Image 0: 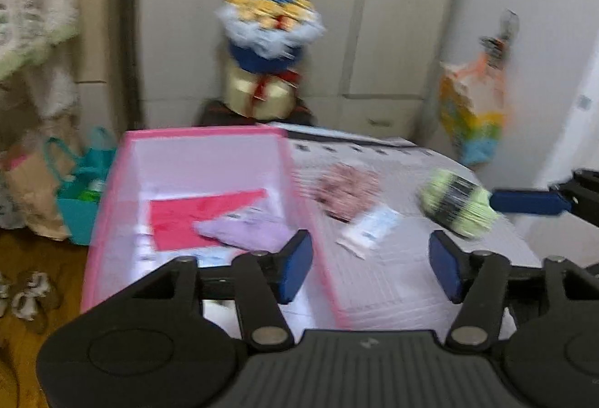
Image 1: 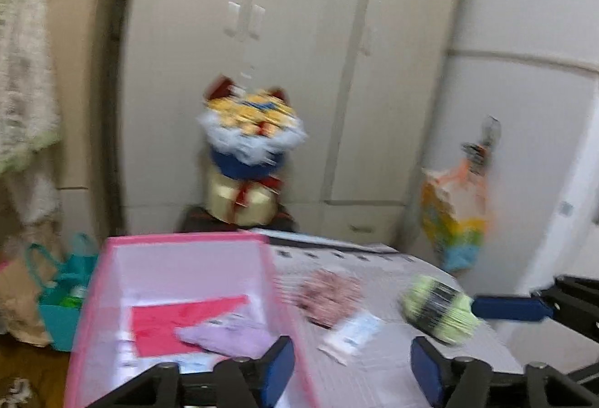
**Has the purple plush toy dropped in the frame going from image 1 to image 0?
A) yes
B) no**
B) no

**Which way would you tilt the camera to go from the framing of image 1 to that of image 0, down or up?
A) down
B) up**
A) down

